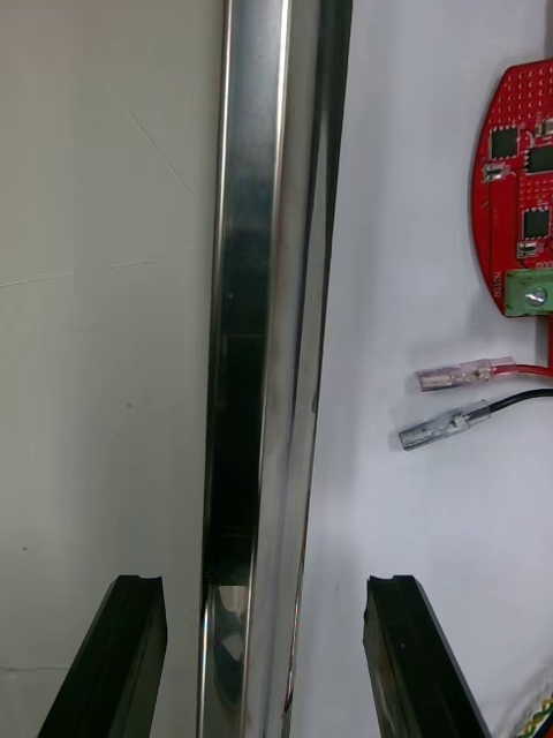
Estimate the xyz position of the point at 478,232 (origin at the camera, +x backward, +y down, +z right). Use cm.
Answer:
(-10.5, -3.2, 4.9)

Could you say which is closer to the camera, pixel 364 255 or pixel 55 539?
pixel 364 255

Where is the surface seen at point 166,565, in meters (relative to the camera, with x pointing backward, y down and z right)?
(-0.135, 0.059, -0.030)

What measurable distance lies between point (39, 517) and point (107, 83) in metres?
0.118

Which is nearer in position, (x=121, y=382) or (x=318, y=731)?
(x=121, y=382)

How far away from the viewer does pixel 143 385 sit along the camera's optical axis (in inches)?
4.80

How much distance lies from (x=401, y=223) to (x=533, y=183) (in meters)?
0.031

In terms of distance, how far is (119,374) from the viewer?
12.2 centimetres

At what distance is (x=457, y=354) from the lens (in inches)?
4.42

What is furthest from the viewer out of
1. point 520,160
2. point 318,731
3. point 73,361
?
point 318,731

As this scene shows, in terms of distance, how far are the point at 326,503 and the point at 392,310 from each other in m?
0.055

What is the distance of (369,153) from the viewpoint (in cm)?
10.3

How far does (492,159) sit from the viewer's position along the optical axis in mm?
102

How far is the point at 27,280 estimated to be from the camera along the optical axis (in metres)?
0.118

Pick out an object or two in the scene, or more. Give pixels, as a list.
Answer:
- metal tray (249, 287)

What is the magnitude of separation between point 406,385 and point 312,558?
0.186 ft

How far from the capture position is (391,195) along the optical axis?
0.105 metres

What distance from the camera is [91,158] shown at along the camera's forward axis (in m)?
0.109
